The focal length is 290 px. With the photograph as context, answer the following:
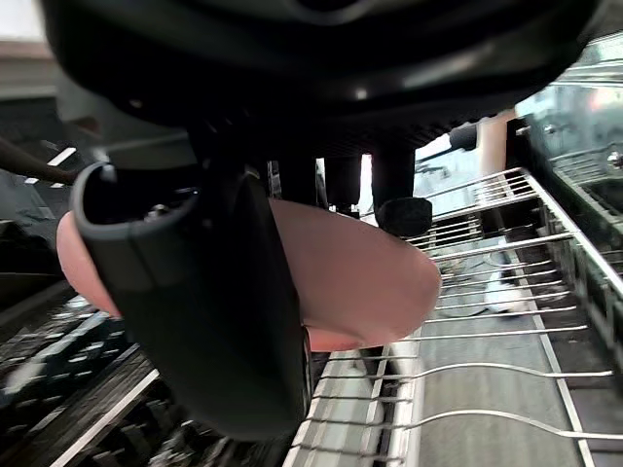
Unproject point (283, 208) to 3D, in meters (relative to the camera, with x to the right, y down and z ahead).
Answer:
(-0.010, -0.009, 0.091)

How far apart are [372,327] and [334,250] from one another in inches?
1.32

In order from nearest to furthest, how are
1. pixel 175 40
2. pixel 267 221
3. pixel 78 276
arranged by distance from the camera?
pixel 175 40, pixel 267 221, pixel 78 276

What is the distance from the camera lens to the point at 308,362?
0.272 feet

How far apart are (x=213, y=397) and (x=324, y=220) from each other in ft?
0.181

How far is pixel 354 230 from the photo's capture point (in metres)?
0.097

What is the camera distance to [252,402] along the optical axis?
0.067m

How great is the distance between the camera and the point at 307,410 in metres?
0.081

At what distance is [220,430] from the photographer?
7.1 centimetres

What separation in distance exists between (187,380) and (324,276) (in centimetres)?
4.7

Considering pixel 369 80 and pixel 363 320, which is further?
pixel 363 320

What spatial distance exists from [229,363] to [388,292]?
6.2cm

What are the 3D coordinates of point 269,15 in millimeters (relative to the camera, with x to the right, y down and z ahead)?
(-6, -30, 40)

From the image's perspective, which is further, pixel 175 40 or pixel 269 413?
pixel 269 413

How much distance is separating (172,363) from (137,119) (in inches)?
1.76

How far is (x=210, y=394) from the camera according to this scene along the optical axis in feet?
0.208

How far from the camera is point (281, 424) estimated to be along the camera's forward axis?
0.244 ft

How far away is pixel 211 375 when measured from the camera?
2.37 inches

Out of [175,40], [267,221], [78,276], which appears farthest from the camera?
[78,276]

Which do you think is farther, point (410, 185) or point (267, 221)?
point (410, 185)

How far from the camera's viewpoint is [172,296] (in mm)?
50

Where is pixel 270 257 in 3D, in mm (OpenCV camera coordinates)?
(-9, 4, 62)
